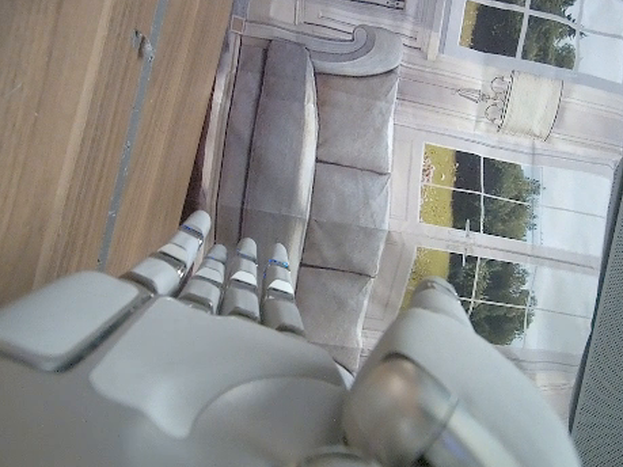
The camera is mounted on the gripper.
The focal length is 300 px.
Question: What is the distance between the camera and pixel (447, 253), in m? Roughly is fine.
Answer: about 0.57m

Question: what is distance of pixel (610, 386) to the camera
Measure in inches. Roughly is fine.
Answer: about 45in

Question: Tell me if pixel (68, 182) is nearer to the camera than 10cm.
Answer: nope

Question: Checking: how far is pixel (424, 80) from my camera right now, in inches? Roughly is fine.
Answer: about 24in

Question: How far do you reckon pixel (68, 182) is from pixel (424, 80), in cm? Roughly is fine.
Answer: about 60cm

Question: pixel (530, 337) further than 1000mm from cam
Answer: nope

